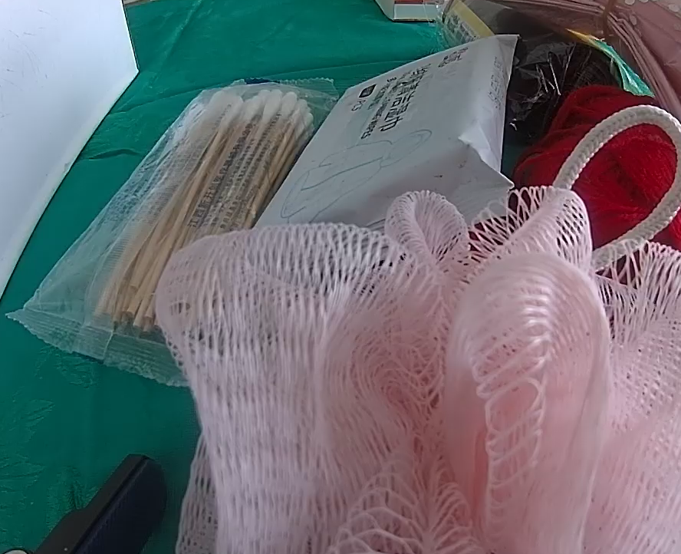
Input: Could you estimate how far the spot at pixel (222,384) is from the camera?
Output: The z-distance from the camera to the spot at pixel (222,384) is 0.065 meters.
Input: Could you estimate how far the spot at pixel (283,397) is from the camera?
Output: The z-distance from the camera to the spot at pixel (283,397) is 0.066 meters.
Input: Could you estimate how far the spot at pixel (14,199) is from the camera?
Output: The z-distance from the camera to the spot at pixel (14,199) is 0.166 meters.
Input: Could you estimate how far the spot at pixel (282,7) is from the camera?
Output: The z-distance from the camera to the spot at pixel (282,7) is 0.356 meters.
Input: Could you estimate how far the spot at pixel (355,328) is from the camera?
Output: The z-distance from the camera to the spot at pixel (355,328) is 0.071 meters.
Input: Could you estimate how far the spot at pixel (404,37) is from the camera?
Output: The z-distance from the camera to the spot at pixel (404,37) is 0.294 meters.
